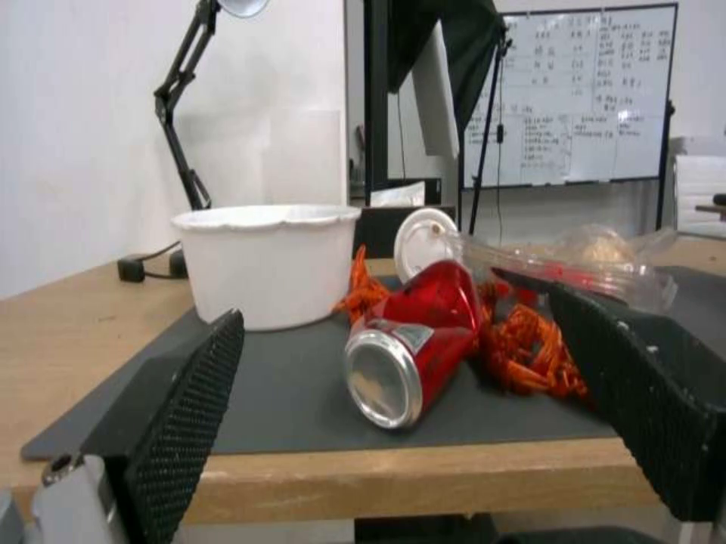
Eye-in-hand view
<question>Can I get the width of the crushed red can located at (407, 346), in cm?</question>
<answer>7.6 cm</answer>
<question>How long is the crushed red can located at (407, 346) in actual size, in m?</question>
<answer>0.129 m</answer>
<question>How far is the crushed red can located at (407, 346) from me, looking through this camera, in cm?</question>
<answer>22.3 cm</answer>
